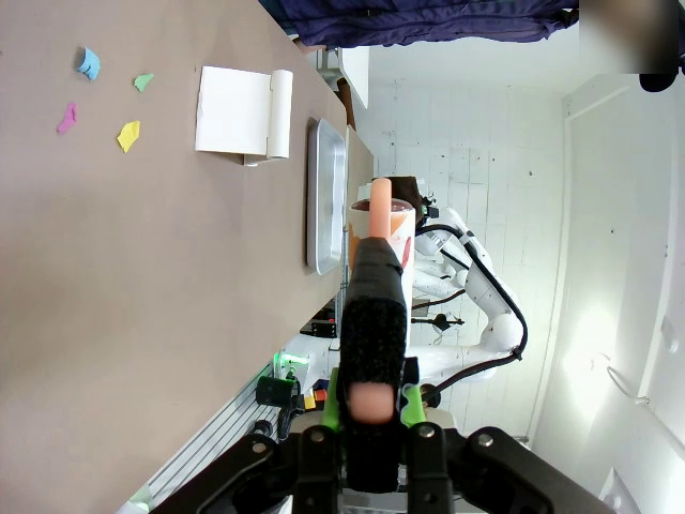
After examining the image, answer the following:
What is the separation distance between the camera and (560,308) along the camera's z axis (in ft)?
11.783

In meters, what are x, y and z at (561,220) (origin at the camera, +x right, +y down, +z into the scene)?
(2.264, -0.443, 3.580)

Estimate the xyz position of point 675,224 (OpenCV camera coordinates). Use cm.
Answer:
(198.4, -22.9, 169.3)

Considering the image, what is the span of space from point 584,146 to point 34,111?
3880 millimetres

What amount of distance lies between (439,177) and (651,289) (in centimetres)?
240.5

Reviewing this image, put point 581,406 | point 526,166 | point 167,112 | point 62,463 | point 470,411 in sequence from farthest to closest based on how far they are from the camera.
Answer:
point 470,411, point 526,166, point 581,406, point 167,112, point 62,463

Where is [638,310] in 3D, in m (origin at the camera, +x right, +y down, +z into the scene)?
(1.996, 0.319, 2.076)

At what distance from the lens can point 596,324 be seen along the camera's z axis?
8.899 ft

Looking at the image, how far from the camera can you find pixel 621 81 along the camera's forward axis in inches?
86.39

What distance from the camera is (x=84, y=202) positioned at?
25.0 cm

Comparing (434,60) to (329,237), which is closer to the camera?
(329,237)

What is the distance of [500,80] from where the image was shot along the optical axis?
3.396 metres

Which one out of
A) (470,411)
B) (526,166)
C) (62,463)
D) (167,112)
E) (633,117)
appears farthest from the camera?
(470,411)

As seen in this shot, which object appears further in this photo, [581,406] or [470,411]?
[470,411]

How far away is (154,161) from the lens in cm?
33.3

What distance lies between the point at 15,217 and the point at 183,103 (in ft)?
0.758

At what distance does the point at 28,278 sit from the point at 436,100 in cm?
409.9

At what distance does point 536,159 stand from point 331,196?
3360 millimetres

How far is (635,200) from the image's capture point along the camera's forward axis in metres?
2.176

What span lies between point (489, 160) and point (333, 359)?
3.306 meters

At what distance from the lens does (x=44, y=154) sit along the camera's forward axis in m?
0.205

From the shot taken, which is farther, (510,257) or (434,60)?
(510,257)

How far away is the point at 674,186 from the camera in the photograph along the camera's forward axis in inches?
66.41
